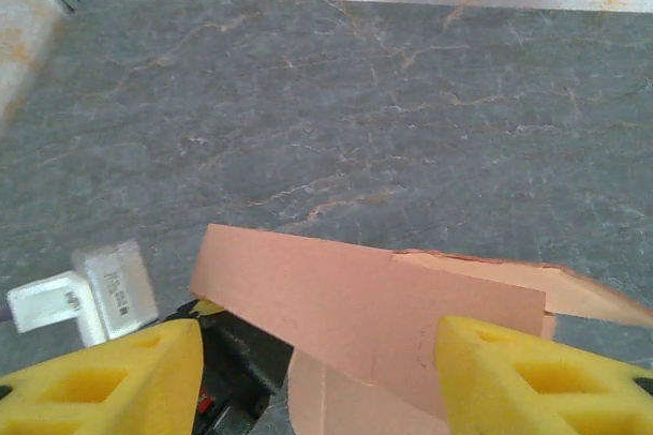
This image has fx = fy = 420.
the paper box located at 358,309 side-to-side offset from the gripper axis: 1.3 cm to the right
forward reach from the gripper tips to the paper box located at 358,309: 2.9 cm
